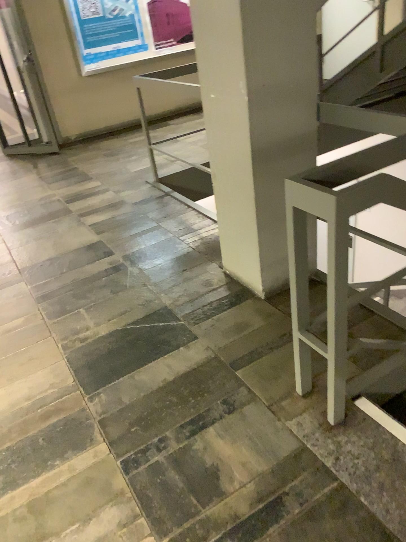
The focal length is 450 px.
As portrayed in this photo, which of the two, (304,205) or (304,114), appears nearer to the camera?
(304,205)

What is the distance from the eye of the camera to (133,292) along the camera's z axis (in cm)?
257

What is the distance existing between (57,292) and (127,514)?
152cm

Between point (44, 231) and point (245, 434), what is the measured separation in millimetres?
2465

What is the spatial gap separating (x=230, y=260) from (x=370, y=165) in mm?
1160

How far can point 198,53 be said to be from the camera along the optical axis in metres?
2.01

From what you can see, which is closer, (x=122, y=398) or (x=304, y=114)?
(x=122, y=398)

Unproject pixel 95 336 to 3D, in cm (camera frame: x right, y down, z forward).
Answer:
(-54, 36, 227)

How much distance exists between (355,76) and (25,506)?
15.0 feet

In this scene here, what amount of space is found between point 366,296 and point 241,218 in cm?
70

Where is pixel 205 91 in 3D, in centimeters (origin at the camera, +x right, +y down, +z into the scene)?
(1, -80, 208)

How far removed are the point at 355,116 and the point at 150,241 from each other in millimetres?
1645

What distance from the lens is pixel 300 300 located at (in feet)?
5.23

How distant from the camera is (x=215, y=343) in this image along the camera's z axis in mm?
2092

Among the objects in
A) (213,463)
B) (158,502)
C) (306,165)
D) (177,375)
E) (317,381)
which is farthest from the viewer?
(306,165)

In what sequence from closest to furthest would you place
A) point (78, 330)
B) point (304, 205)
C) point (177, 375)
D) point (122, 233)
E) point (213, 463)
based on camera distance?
point (304, 205), point (213, 463), point (177, 375), point (78, 330), point (122, 233)

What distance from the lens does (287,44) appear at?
6.04 feet

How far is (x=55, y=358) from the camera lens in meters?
2.17

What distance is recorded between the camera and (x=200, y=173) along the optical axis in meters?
4.31

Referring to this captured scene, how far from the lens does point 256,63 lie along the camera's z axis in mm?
1802

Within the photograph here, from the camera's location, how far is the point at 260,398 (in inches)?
70.4

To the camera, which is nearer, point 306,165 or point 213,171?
point 306,165

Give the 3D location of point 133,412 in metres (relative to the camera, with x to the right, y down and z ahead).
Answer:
(-0.28, 0.59, 1.81)
